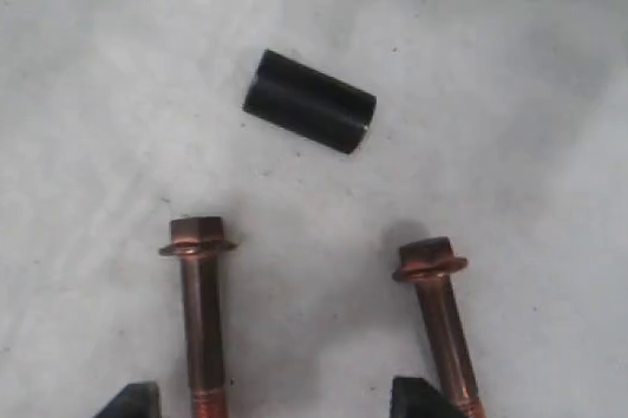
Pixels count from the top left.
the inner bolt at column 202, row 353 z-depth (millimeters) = 143
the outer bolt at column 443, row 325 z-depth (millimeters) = 155
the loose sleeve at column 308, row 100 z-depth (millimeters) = 154
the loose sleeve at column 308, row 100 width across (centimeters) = 1.7
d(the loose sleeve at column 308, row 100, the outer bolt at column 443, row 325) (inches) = 2.7
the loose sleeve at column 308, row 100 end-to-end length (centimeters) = 3.3
